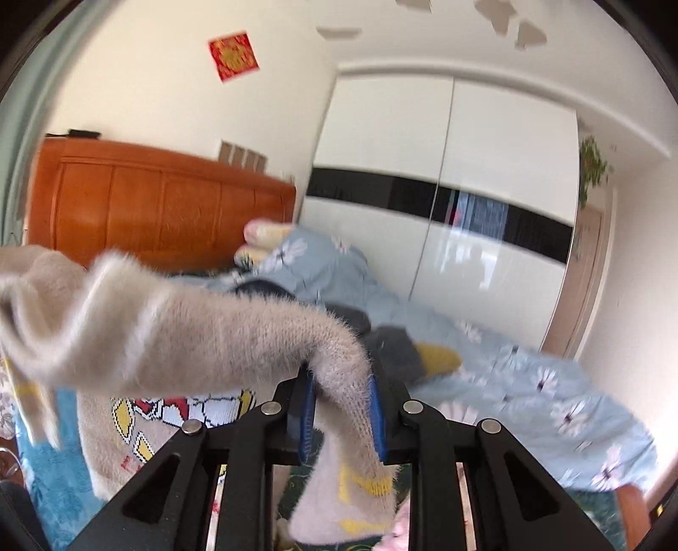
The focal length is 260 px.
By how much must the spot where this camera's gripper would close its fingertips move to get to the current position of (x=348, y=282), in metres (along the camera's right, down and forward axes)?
(0.045, -0.071, 1.116)

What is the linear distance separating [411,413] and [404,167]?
1.929 m

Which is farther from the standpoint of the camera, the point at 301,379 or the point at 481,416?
the point at 481,416

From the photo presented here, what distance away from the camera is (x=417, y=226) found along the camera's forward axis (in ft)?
5.647

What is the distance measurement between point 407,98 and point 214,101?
141.5cm

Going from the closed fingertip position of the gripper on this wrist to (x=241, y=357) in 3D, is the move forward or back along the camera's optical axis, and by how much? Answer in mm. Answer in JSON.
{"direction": "back", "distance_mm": 33}

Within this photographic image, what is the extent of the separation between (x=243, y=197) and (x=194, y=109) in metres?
0.641

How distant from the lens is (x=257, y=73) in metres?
1.237

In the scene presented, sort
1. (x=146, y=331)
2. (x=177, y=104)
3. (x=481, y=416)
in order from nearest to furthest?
(x=146, y=331) < (x=481, y=416) < (x=177, y=104)

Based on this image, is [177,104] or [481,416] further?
[177,104]

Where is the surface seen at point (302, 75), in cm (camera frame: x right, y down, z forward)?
(-28.7, -170.4, 154.9)

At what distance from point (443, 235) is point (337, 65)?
1901mm

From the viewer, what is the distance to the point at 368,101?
5.703ft

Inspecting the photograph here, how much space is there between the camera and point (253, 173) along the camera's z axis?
1420 millimetres

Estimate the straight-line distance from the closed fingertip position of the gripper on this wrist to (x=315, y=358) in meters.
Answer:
0.031

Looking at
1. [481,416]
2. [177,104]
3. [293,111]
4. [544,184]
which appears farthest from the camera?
[293,111]

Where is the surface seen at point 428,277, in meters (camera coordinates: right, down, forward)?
(0.616, -0.082, 1.723)

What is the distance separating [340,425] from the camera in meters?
0.099

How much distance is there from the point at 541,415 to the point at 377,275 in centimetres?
146.5

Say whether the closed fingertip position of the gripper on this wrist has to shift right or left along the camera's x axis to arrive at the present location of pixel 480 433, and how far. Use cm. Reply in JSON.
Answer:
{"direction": "right", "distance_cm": 4.0}

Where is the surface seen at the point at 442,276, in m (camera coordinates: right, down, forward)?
(0.700, -0.087, 1.677)

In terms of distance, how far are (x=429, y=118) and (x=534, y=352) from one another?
1688 mm

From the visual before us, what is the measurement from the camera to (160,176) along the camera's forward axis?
92.4 cm

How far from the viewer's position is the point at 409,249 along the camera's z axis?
176.6cm

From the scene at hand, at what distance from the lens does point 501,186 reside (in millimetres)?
1400

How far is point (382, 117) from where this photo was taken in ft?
5.623

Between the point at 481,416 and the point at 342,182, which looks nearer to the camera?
the point at 481,416
